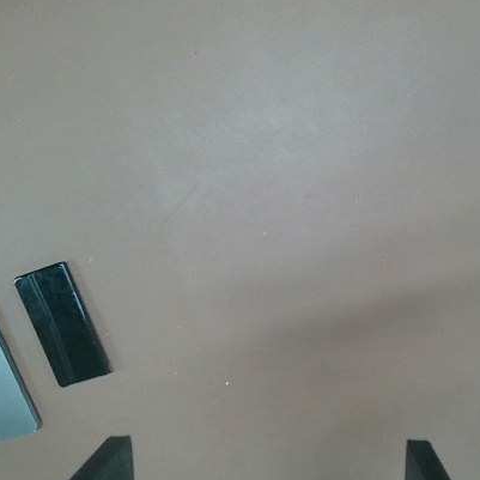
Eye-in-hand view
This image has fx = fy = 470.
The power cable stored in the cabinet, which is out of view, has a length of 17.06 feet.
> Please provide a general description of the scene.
The photo looks onto a mostly bare, greyish-brown surface with soft shading across it. Two flat objects lie towards the left, one of them only partly in view, and the tips of two dark gripper fingers appear at the bottom.
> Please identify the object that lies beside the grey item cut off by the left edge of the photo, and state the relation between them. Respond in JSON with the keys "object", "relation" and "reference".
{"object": "dark rectangular object", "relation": "next to", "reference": "grey item at the left edge"}
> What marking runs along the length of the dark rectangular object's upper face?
Thin lengthwise lines.
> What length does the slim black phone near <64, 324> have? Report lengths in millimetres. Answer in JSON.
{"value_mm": 160}
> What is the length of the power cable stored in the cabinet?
The power cable stored in the cabinet is 17.06 feet long.
